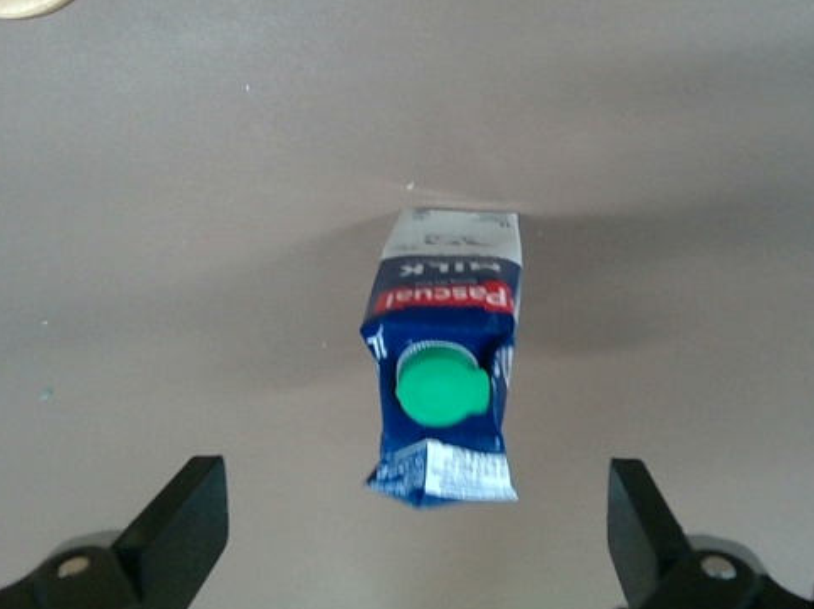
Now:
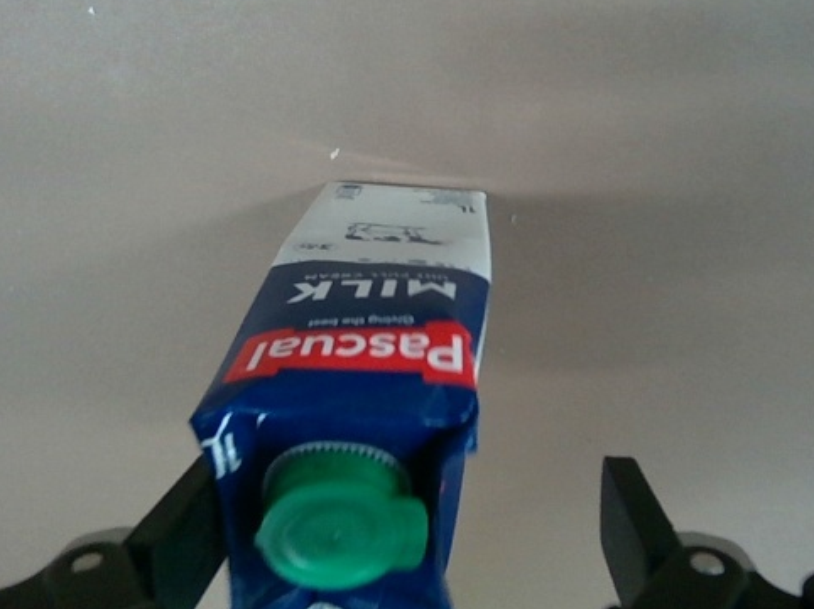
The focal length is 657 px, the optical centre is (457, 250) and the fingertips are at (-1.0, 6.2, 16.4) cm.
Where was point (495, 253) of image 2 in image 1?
[525, 254]
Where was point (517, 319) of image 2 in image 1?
[540, 310]
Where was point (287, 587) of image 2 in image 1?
[410, 427]
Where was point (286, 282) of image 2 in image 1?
[394, 266]
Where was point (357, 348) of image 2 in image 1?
[445, 295]
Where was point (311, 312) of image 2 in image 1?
[415, 279]
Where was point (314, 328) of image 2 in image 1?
[419, 286]
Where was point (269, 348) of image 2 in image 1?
[395, 296]
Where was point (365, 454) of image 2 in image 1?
[453, 347]
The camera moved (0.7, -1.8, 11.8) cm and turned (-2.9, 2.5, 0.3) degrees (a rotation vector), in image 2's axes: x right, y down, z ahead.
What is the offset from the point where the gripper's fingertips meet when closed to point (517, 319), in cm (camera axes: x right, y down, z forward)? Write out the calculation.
Match in image 1: (540, 310)
Lens distortion: small
Without the rotation = (540, 310) rotated by (2.9, -2.5, -0.3) degrees = (511, 276)
Parallax in y = 276 - 319 = -43 px
Pixels from centre = 276 - 250 = 26 px
Depth = (focal length * move down - pixels from centre * move ahead) / parallax = (657 * (-1.8) - 26 * 11.8) / (-43) = (-1182.6 - 306.8) / (-43) = -1489.4 / (-43) = 34.6 cm
Right of the camera = (x - centre x) * depth / focal length = (517 - 457) * 34.6 / 657 = 3.2 cm
Down from the camera = (y - centre y) * depth / focal length = (319 - 250) * 34.6 / 657 = 3.6 cm
From the fingertips = (right, down, depth) - fingertips = (3.2, 3.6, 34.6) - (-1.0, 6.2, 16.4) = (4.2, -2.6, 18.2) cm
Between the fingers? no
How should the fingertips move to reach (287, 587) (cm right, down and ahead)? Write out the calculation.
Match in image 1: (410, 427)
Lens distortion: small
Without the rotation = (410, 427) rotated by (2.9, -2.5, -0.3) degrees = (383, 393)
Parallax in y = 393 - 587 = -194 px
Pixels from centre = 393 - 250 = 143 px
Depth = (focal length * move down - pixels from centre * move ahead) / parallax = (657 * (-1.8) - 143 * 11.8) / (-194) = (-1182.6 - 1687.4) / (-194) = -2870 / (-194) = 14.8 cm
Right of the camera = (x - centre x) * depth / focal length = (287 - 457) * 14.8 / 657 = -3.8 cm
Down from the camera = (y - centre y) * depth / focal length = (587 - 250) * 14.8 / 657 = 7.6 cm
From the fingertips = (right, down, depth) - fingertips = (-3.8, 7.6, 14.8) - (-1.0, 6.2, 16.4) = (-2.8, 1.4, -1.6) cm
Between the fingers? maybe
